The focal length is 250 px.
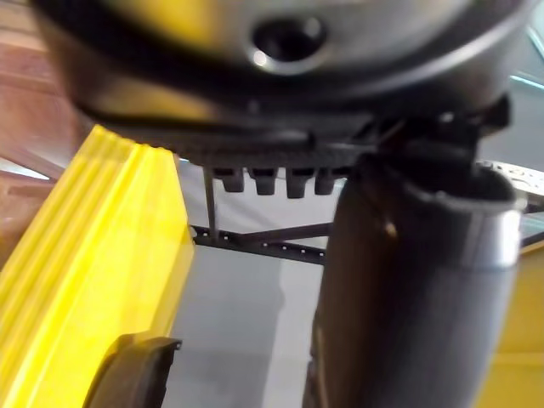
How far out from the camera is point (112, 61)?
4.4 cm

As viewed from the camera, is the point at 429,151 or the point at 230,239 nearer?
the point at 429,151

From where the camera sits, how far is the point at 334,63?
45mm

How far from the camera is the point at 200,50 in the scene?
4.4 cm

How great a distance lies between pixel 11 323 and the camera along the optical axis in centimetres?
17.5

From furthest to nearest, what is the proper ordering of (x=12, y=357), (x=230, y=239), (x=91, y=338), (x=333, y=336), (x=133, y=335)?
(x=230, y=239) → (x=133, y=335) → (x=91, y=338) → (x=12, y=357) → (x=333, y=336)

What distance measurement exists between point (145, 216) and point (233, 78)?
32.2cm

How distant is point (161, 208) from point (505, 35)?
397 mm

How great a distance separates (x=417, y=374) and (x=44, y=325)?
242 millimetres

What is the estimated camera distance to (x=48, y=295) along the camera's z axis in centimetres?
18.8

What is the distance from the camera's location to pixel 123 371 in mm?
284

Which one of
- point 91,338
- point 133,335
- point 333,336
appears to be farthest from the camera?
point 133,335

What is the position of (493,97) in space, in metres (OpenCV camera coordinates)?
(0.041, -0.024, 0.049)

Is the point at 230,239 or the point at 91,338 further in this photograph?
the point at 230,239

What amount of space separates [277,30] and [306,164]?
0.034m

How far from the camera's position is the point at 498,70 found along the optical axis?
1.80 inches

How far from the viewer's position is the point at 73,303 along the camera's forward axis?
202 mm

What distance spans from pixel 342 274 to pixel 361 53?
0.046m

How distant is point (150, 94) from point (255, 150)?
24mm

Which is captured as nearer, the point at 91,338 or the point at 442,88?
the point at 442,88

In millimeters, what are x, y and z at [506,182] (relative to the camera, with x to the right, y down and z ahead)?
(42, -7, 49)

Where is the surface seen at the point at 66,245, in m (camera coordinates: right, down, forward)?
(-0.174, 0.021, 0.204)

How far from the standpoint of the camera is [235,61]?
0.045 m
